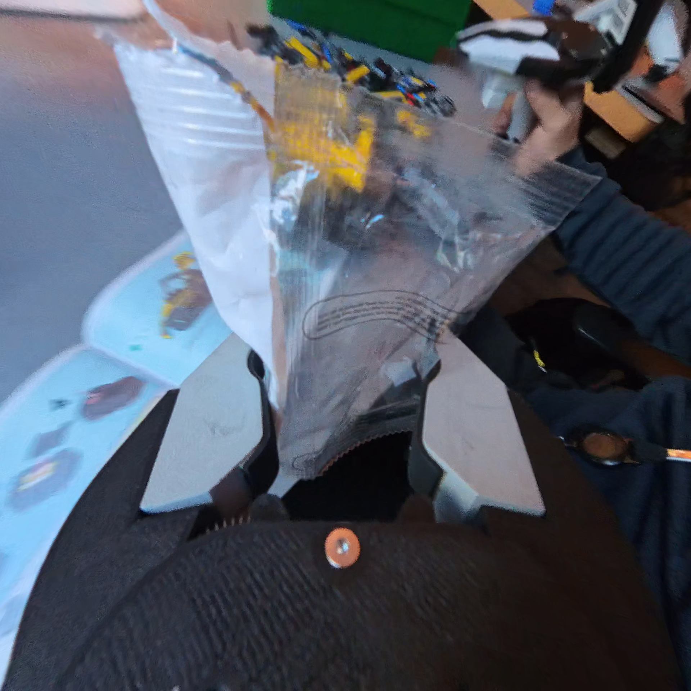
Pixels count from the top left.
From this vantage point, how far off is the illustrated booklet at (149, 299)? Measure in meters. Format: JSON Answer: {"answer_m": 0.193}
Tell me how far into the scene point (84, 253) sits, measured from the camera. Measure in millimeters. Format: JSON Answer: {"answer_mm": 212}
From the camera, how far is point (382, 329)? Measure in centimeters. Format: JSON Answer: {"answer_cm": 9.0}
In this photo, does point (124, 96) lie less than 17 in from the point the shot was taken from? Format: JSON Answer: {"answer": true}
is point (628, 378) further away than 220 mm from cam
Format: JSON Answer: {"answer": true}
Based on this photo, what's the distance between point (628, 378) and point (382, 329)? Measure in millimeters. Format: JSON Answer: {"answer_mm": 558}
